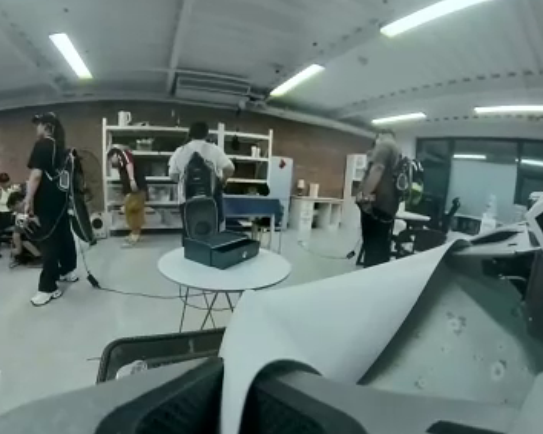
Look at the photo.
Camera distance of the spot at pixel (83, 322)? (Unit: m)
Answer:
approximately 1.18 m
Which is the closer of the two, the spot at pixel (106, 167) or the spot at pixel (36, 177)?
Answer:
the spot at pixel (36, 177)
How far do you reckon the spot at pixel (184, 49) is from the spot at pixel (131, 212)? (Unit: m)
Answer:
approximately 2.50 m
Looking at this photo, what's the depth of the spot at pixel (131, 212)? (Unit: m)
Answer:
approximately 2.89 m
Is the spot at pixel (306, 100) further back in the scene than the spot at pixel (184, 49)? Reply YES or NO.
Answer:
YES
